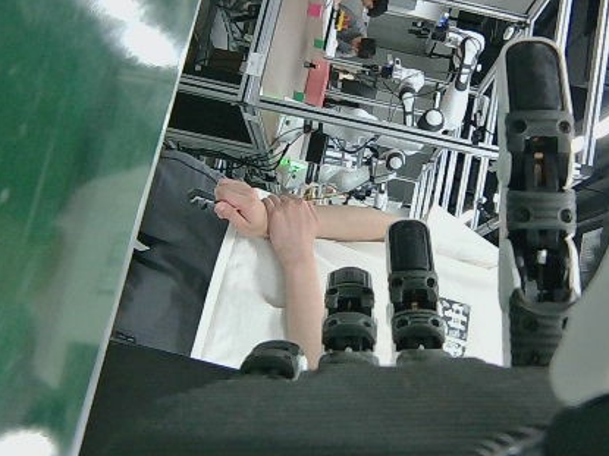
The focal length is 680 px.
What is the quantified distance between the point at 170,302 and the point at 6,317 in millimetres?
1088

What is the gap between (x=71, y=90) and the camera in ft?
0.59

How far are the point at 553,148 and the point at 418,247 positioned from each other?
69 millimetres

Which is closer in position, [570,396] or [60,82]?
[570,396]

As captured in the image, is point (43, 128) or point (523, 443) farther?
point (43, 128)

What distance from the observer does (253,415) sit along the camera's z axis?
9.5 centimetres

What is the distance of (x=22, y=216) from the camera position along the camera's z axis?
172 mm

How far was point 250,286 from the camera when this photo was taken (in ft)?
3.83

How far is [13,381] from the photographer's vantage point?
18.9 centimetres

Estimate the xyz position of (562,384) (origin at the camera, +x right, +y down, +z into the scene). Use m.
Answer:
(0.035, 0.022, 0.091)

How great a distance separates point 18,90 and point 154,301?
1.12 metres

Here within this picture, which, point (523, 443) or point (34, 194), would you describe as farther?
point (34, 194)

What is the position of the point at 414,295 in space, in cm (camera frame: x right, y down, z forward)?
(3.7, 2.2, 22.5)

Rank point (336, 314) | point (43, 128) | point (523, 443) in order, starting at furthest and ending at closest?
point (336, 314), point (43, 128), point (523, 443)

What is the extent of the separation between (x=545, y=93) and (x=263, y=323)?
103.0 cm

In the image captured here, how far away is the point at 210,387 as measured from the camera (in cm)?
10.2

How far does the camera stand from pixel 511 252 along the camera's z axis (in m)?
0.18

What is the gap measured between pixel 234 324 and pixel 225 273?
0.09 m

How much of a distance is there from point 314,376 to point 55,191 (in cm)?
11.2

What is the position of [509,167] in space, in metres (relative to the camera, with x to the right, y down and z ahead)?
(0.056, -0.016, 0.180)

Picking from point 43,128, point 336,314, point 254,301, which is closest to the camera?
point 43,128

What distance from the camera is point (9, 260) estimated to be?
0.564 feet

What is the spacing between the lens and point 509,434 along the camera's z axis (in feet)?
0.29
